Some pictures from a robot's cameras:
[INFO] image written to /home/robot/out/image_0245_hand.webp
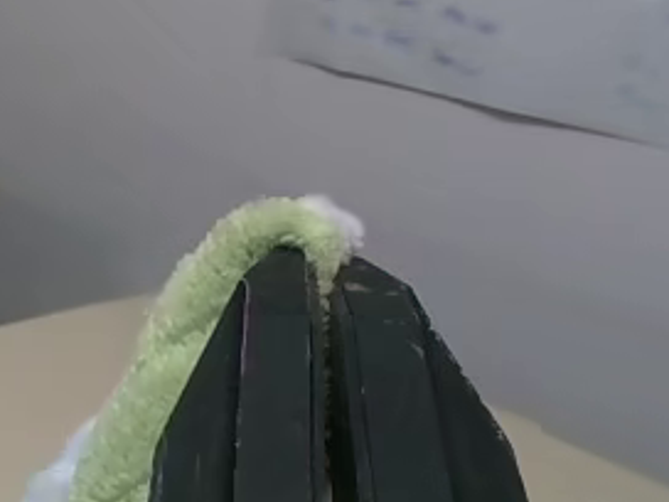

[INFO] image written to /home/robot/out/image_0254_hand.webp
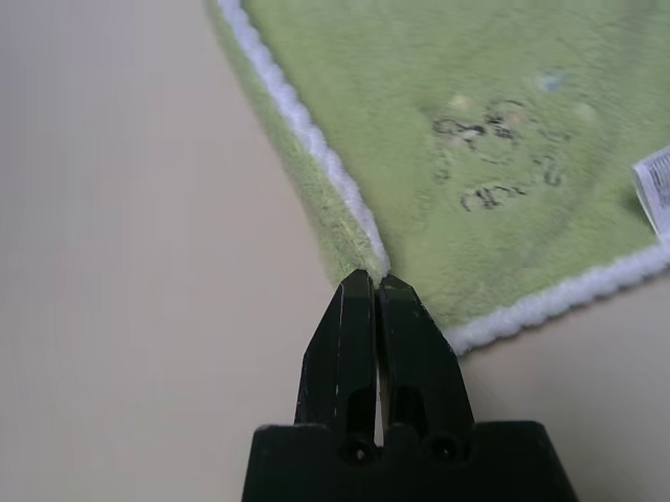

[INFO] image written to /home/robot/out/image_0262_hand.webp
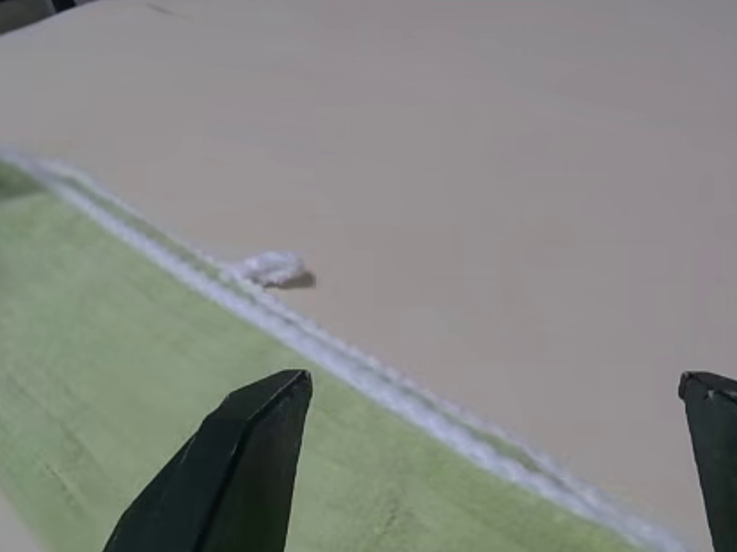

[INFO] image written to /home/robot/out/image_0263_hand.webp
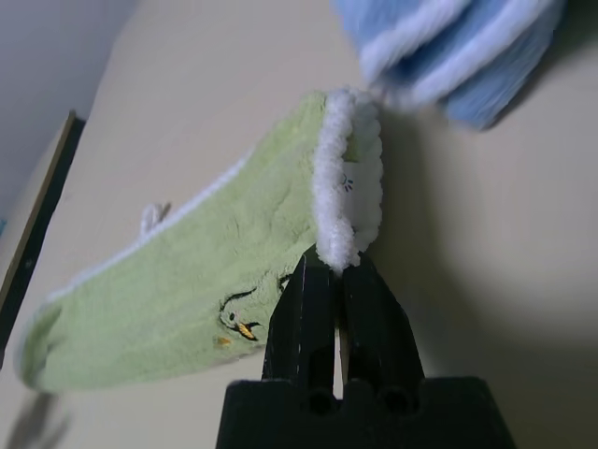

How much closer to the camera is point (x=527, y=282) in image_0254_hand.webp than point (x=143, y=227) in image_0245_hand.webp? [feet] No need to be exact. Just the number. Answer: 5
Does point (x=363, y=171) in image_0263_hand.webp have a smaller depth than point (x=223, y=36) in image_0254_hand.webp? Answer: Yes.
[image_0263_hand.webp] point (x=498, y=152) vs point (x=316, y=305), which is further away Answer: point (x=498, y=152)
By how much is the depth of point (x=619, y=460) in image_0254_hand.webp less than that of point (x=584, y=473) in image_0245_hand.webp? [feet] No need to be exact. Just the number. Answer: 3
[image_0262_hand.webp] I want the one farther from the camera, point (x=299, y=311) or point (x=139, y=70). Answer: point (x=139, y=70)
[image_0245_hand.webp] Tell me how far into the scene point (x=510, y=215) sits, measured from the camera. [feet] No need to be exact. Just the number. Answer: 4
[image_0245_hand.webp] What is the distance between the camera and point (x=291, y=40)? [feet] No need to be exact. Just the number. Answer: 5
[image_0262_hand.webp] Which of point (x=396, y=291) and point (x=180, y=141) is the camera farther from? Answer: point (x=180, y=141)
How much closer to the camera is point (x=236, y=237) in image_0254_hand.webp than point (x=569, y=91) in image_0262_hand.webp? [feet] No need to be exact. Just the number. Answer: 1
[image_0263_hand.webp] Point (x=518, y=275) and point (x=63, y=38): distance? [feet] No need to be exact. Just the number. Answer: 4
